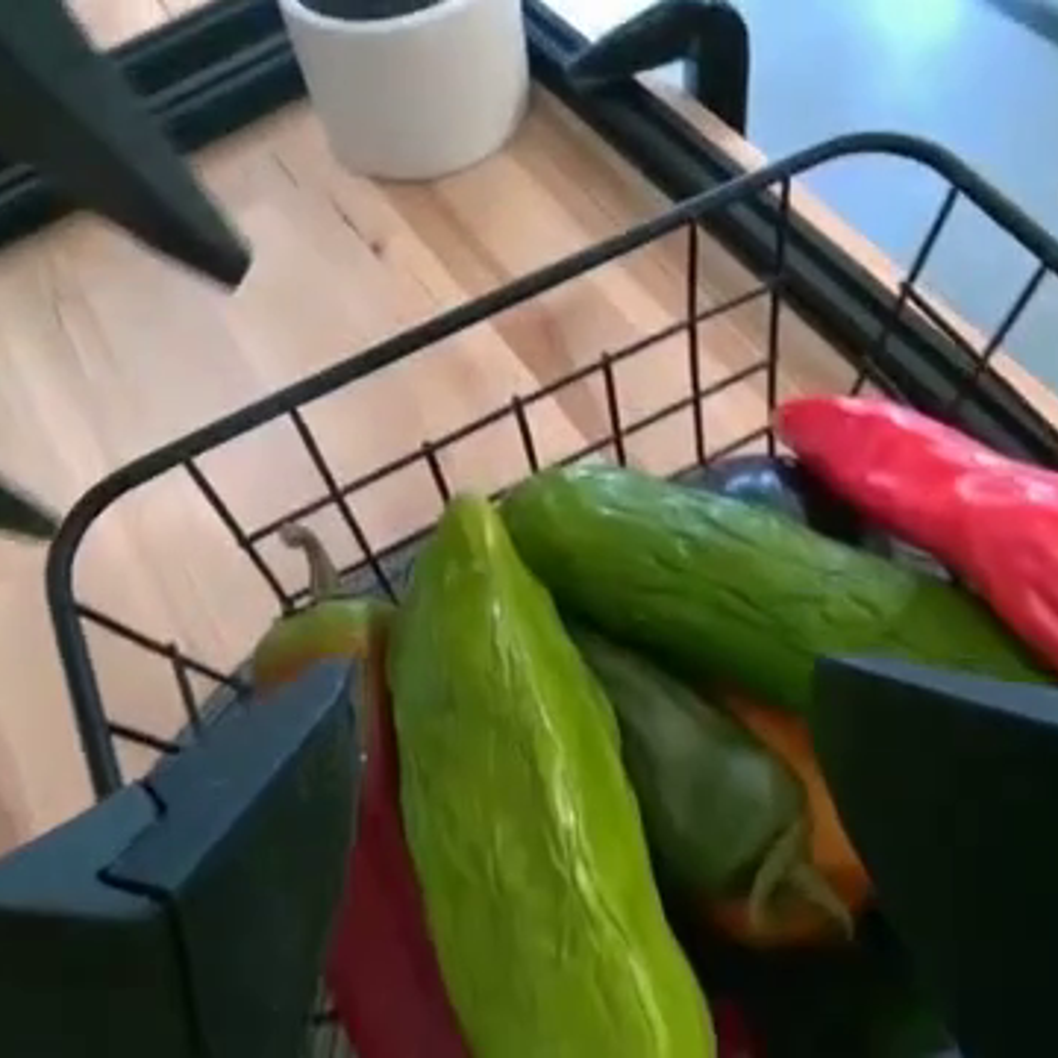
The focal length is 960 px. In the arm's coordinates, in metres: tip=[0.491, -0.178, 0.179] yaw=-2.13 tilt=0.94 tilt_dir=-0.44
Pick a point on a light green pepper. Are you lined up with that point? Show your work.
Light green pepper: at (530, 794)
Going straight down, the gripper lands at: (624, 855)
Gap right in the picture: about -0.016 m
Gap up in the picture: about 0.010 m
Picture right, in the arm's axes = (cos(yaw), sin(yaw)) = (cos(-2.13), sin(-2.13)) = (-0.531, -0.848)
Picture up, in the arm's axes = (-sin(yaw), cos(yaw)) = (0.848, -0.531)
Move = gap right * picture right + gap up * picture up = -0.016 * (-0.531, -0.848) + 0.010 * (0.848, -0.531) = (0.017, 0.008) m
New position = tip + move = (0.491, -0.178) + (0.017, 0.008) = (0.508, -0.170) m
Length of the move = sqrt(0.017^2 + 0.008^2) = 0.019 m
Lined up (within 0.02 m)? 0.019 < 0.02, so yes
